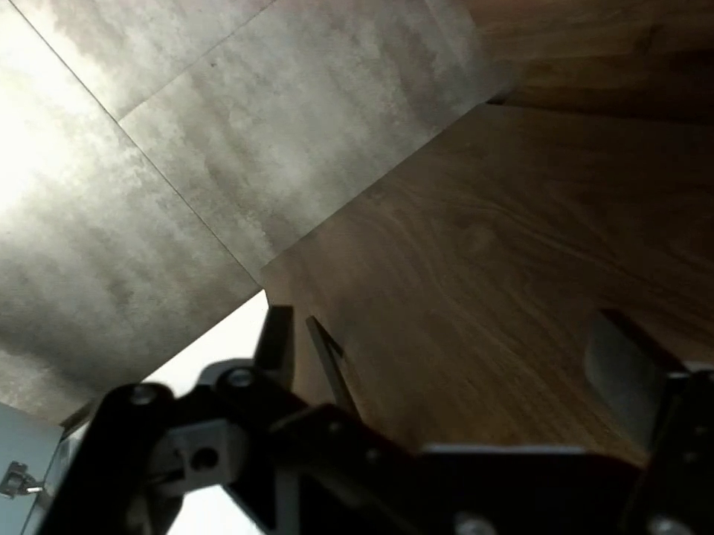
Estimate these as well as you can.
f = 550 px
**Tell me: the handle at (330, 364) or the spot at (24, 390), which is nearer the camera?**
the handle at (330, 364)

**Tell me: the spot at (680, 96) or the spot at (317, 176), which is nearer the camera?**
the spot at (680, 96)

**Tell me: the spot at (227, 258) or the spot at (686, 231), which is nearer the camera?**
the spot at (686, 231)

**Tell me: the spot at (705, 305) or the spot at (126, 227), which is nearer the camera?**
the spot at (705, 305)

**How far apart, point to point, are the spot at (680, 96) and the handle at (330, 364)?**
about 36.9 centimetres

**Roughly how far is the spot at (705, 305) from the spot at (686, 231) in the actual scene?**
about 6.7 centimetres

